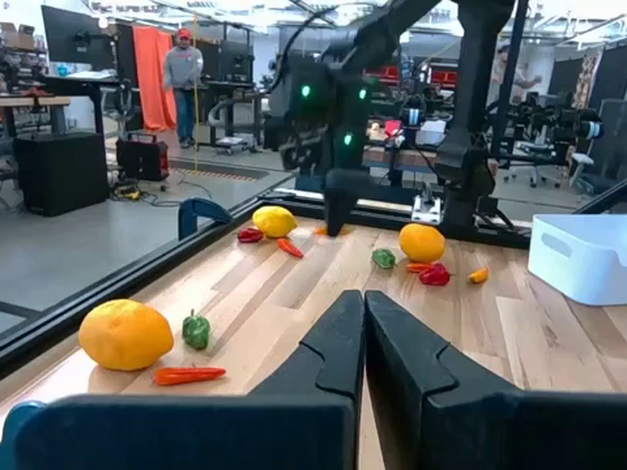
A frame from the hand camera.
Point (171, 158) sits 515.0 cm from the camera.
From where the picture was taken, point (238, 240) is about 66.2 cm away.
Between point (321, 119) and point (193, 63), the more distant from the lens is point (193, 63).
Checking point (244, 440) against point (564, 144), the one with less depth is point (244, 440).
